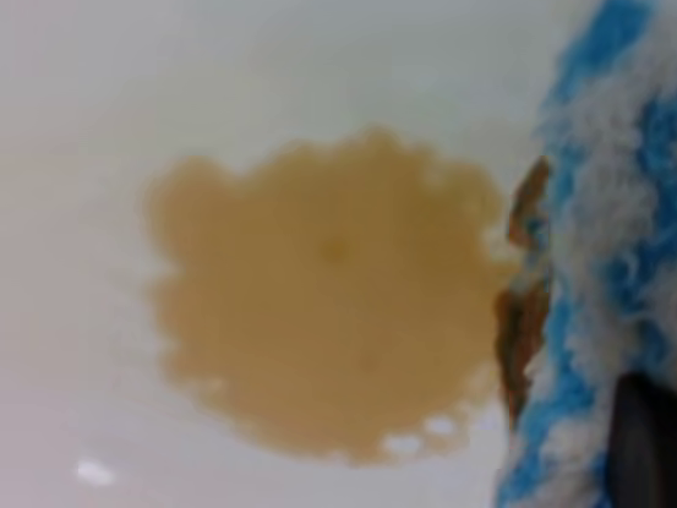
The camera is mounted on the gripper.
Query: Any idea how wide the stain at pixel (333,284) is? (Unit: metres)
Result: 0.091 metres
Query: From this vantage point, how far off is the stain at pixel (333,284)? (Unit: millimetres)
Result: 192 millimetres
